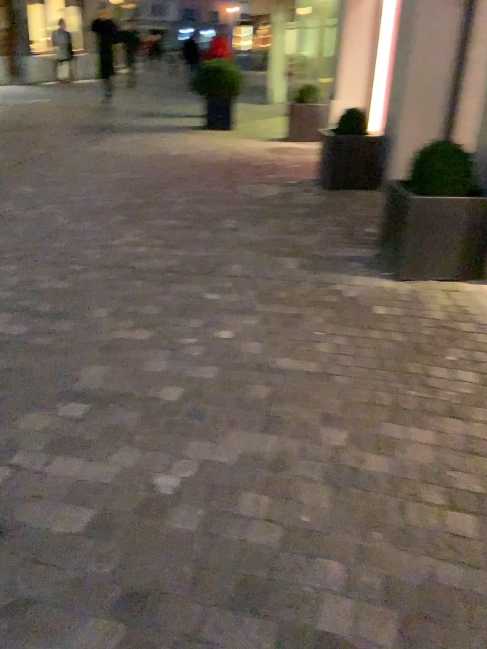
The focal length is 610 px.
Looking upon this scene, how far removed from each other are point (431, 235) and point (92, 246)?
2139mm

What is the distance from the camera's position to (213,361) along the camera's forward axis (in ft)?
8.52

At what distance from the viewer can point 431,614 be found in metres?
1.50

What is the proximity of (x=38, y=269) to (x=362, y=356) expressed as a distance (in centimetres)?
198

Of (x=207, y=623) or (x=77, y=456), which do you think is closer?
(x=207, y=623)

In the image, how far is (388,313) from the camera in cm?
318

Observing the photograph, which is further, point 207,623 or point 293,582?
point 293,582

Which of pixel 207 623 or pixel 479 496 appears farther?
pixel 479 496

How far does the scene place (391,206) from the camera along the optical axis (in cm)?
365

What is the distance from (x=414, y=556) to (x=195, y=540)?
0.59 metres

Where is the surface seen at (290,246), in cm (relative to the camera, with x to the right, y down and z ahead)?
(32, -53, 413)

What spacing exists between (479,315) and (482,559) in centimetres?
179

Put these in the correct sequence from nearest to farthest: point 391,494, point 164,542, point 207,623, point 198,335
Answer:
point 207,623 → point 164,542 → point 391,494 → point 198,335

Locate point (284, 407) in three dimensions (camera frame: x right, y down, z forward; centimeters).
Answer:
(16, 31, 229)

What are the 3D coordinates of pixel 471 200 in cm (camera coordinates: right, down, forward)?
(132, -72, 350)

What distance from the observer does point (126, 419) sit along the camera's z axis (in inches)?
85.8

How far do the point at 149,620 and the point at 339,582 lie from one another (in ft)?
1.58

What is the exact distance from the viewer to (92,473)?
1899 mm

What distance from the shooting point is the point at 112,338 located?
2.76 meters

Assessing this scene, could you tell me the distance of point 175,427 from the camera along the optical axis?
2.14m

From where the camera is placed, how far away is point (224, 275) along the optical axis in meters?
3.59

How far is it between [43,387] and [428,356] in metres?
1.65

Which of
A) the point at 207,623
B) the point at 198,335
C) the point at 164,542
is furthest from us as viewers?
the point at 198,335
